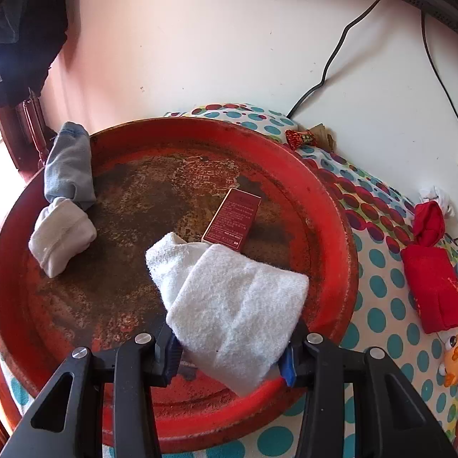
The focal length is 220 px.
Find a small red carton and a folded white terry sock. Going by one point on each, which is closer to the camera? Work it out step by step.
Small red carton: pixel (232, 220), depth ≈ 16.2 cm
Folded white terry sock: pixel (232, 302), depth ≈ 8.3 cm
Compare the depths: 8.3 < 16.2
Closer: folded white terry sock
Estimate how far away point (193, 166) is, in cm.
24.6
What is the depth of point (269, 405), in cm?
8.3
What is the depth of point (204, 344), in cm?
7.8
